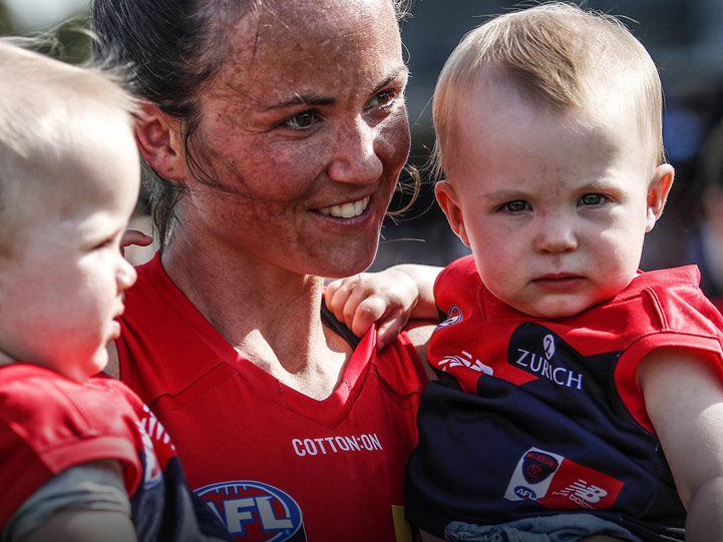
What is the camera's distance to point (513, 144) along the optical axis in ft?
6.05

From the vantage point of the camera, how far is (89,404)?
4.52ft

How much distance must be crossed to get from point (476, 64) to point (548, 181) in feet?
0.93

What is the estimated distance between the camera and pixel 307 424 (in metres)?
1.90

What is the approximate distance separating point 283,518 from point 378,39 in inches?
36.6

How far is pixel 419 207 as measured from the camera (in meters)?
3.66

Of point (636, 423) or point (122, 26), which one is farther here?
point (122, 26)

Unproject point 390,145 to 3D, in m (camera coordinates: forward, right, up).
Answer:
(2.09, 0.06, 0.26)

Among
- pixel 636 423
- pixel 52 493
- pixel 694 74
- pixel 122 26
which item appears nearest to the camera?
pixel 52 493

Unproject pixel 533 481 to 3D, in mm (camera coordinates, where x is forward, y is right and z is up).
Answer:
(1831, 306, -375)

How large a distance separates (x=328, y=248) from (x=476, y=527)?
2.01 feet

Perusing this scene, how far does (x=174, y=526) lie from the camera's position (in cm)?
151

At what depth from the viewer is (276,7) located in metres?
1.94

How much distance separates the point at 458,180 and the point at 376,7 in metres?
0.39

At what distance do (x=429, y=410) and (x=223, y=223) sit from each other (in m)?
0.56

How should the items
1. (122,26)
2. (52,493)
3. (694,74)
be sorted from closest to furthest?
(52,493) → (122,26) → (694,74)

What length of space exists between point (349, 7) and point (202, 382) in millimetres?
771

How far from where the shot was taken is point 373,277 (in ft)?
7.50

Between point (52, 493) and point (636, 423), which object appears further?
point (636, 423)

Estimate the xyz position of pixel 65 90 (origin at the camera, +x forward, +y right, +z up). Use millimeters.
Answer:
(1478, -435, 265)

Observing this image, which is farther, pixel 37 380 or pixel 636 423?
pixel 636 423

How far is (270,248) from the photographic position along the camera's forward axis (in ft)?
6.77

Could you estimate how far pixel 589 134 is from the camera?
181 cm
